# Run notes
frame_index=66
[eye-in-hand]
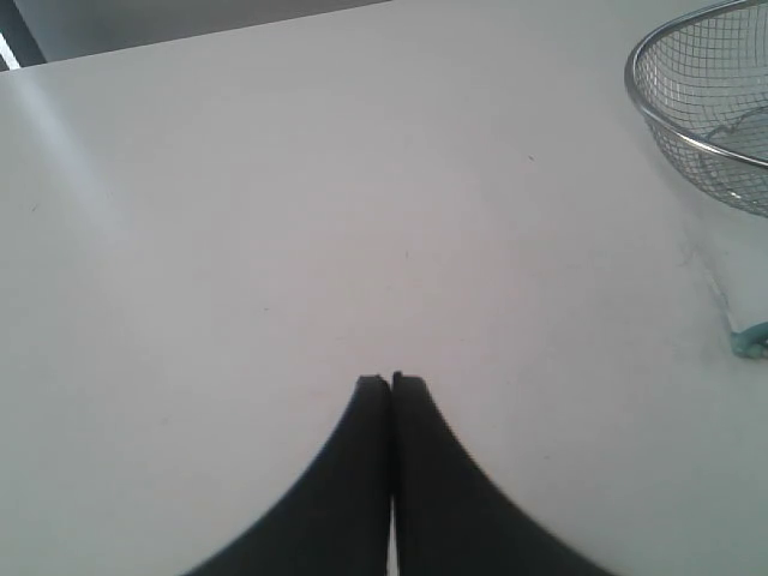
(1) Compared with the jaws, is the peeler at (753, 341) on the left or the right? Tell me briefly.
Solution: Right, no doubt.
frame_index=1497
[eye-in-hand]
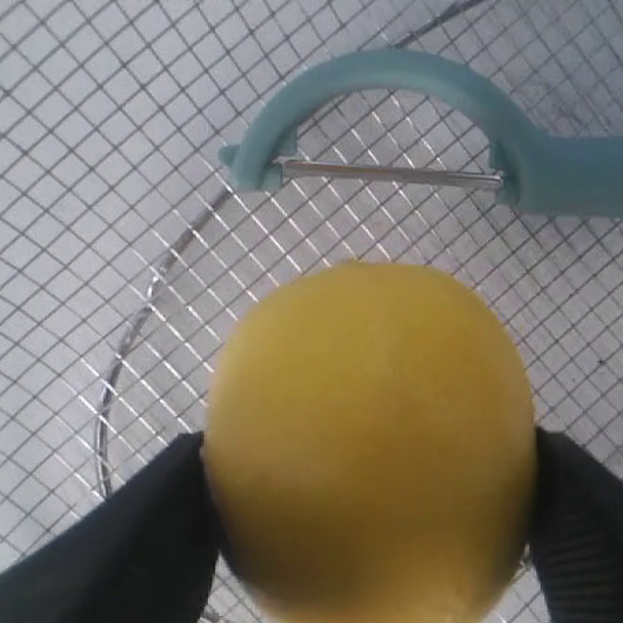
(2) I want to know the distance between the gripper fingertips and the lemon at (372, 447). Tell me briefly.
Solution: Approximately 28 mm.
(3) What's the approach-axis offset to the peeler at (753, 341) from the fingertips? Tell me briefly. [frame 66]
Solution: Looks like 138 mm.
